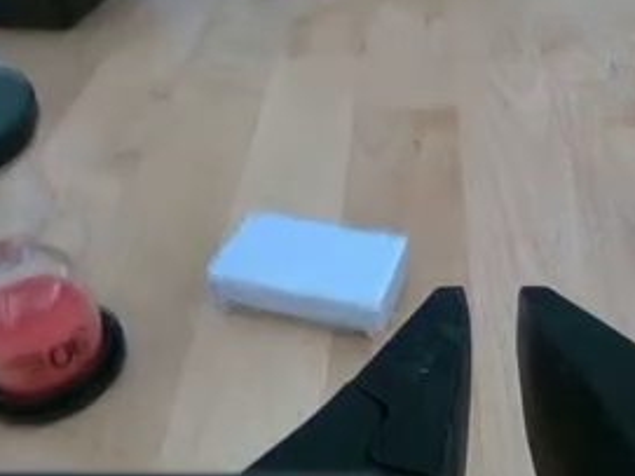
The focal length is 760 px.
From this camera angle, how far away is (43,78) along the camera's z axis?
16.12 inches

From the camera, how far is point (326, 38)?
41.0 cm

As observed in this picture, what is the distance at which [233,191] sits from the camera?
319mm

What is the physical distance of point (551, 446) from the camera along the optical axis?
87 millimetres

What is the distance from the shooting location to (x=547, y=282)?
25.9 centimetres

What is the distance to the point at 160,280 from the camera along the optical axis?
0.933ft

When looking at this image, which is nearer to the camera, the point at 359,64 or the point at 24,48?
the point at 359,64

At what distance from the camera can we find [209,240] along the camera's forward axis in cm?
29.8

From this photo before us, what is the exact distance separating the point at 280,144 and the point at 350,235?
0.090 meters

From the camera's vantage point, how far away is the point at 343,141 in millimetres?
336

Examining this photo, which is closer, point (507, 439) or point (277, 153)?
point (507, 439)

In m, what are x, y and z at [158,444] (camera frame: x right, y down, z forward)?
(-0.045, 0.059, 0.233)

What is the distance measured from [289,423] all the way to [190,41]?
10.17 inches

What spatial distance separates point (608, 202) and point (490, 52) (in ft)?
0.422

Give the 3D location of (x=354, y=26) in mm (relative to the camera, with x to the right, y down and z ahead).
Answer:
(21, -117, 416)

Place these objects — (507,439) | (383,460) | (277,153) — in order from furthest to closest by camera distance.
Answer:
(277,153)
(507,439)
(383,460)

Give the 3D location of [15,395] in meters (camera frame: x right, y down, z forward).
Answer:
(-0.088, 0.046, 0.242)

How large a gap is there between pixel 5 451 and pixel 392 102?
0.699 feet

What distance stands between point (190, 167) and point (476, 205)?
12.5 cm

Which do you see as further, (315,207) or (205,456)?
(315,207)

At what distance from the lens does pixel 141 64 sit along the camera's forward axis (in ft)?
1.344

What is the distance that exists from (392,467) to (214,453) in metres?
0.177

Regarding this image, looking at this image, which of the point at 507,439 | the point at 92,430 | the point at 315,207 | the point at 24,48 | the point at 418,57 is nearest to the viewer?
the point at 507,439
